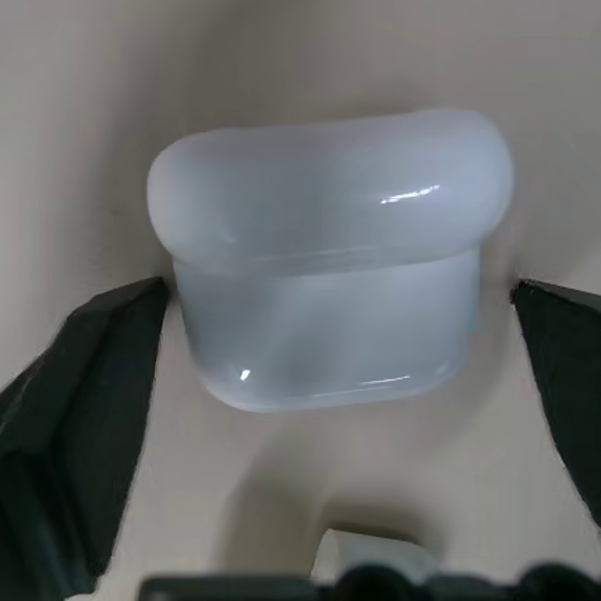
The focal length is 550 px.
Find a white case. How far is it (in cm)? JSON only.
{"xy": [324, 251], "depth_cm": 7.5}
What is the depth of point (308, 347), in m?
0.089
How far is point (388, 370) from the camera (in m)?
0.092
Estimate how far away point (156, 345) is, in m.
0.092
